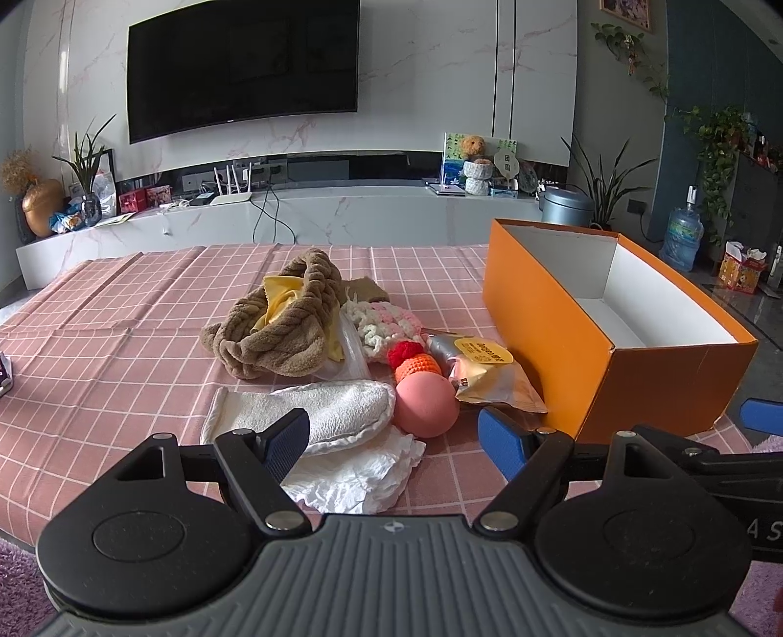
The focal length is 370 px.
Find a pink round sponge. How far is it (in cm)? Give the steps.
Position in the image: (428, 407)
Edges: (424, 438), (430, 372)
Size in pixels = sqrt((430 - 424)**2 + (438 - 372)**2) = 66 px
Actual size ~ 5.2 cm
Depth = focal length * actual size / size in pixels = 370 * 5.2 / 66 = 29.2 cm
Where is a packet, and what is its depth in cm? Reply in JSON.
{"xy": [482, 370], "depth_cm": 29.7}
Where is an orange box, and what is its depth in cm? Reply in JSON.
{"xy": [593, 361], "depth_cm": 22.9}
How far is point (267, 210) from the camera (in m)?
1.538
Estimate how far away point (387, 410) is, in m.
0.257
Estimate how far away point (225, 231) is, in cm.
155.9
